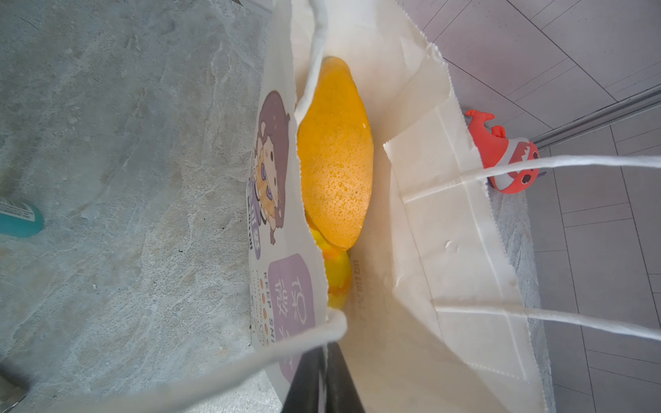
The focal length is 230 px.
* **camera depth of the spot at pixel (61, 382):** 9 inches.
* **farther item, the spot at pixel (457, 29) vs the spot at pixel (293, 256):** The spot at pixel (457, 29).
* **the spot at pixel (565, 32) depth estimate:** 18 inches.
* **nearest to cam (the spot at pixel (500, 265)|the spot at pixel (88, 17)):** The spot at pixel (500, 265).
